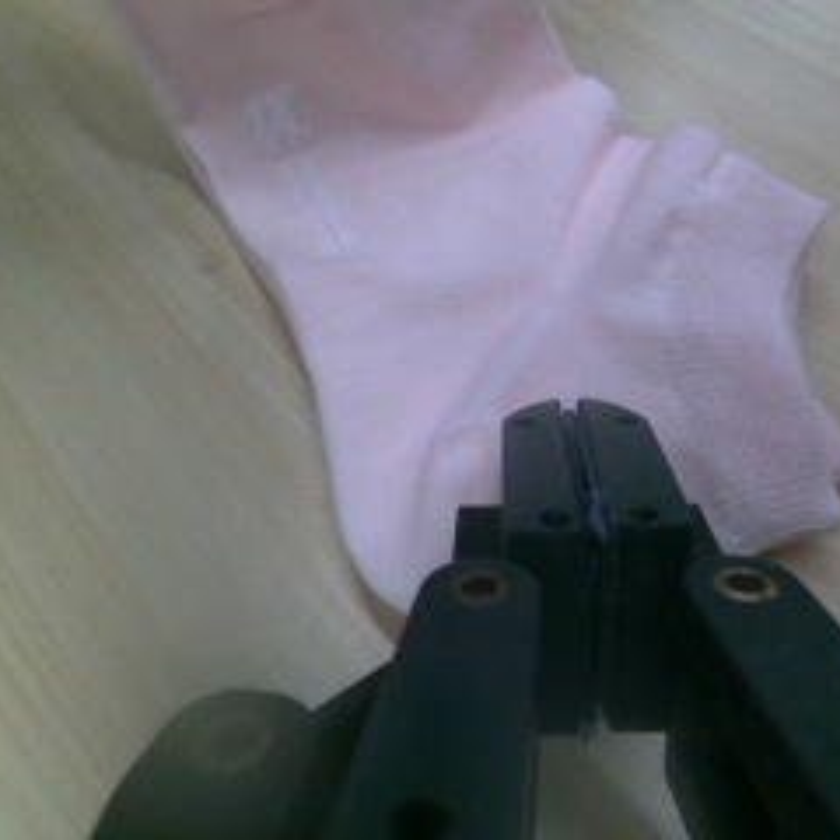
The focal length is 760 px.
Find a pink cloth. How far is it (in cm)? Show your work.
Pixel: (516, 257)
Endpoints: (282, 300), (821, 213)
Size in the image = sqrt((821 - 282)**2 + (300 - 213)**2) = 546 px
Actual size ~ 9.4 cm
Distance from the camera = focal length * actual size / size in the image = 760 * 9.4 / 546 = 13.1 cm
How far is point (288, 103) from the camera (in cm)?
16.0
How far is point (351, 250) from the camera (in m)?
0.139
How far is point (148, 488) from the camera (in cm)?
12.2
